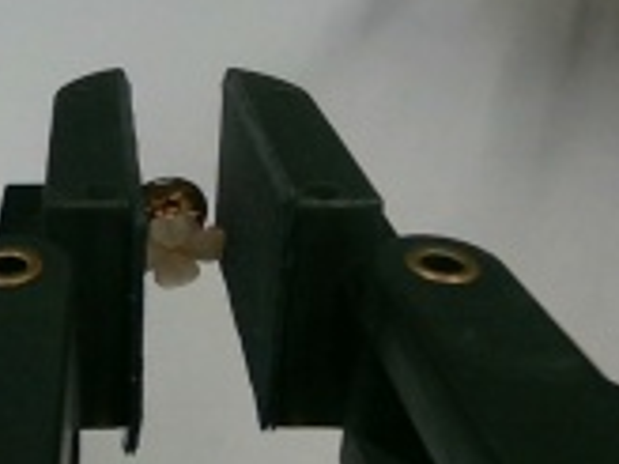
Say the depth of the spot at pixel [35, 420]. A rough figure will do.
It's 0.06 m away.

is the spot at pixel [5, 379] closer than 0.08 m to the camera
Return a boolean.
True

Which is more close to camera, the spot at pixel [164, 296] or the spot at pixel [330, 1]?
The spot at pixel [164, 296] sits closer.

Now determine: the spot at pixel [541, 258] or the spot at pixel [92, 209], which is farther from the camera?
The spot at pixel [541, 258], by depth.

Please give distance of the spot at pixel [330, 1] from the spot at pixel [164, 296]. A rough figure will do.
Looks like 0.17 m.

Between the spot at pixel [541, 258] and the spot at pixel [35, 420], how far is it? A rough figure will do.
About 0.26 m, straight-line.

